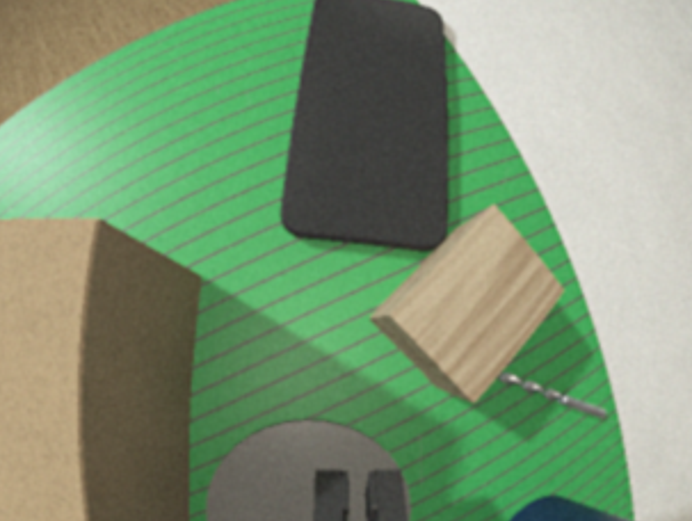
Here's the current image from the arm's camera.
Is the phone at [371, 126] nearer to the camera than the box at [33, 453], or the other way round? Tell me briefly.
The box is closer.
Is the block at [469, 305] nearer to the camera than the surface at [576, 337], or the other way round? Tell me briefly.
The block at [469, 305] is closer.
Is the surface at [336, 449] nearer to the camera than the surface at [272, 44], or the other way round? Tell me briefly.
The surface at [336, 449] is closer.
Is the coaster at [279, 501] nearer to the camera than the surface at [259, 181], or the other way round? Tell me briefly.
The coaster at [279, 501] is closer.
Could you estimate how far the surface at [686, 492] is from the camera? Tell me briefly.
It's 6.7 in away.
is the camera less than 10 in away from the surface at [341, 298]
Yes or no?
yes
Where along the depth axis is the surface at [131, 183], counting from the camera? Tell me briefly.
6.4 in from the camera.
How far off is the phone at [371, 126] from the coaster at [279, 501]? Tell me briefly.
I'd say 6.8 in.
